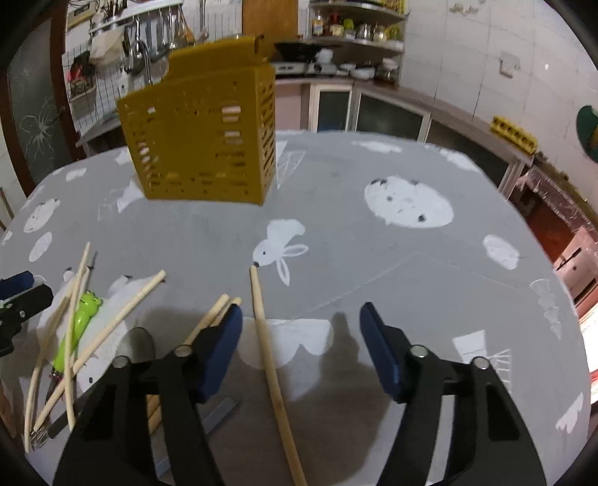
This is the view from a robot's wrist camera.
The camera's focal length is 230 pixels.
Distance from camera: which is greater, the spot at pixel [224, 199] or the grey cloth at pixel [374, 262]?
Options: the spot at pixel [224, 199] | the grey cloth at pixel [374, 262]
the spot at pixel [224, 199]

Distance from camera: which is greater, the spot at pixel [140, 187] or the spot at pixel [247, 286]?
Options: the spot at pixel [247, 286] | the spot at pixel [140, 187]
the spot at pixel [140, 187]

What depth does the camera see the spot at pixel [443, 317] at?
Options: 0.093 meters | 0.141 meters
0.141 meters

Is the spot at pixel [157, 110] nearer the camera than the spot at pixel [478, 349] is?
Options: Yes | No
No

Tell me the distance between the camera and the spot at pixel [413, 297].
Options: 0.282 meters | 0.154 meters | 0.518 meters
0.154 meters

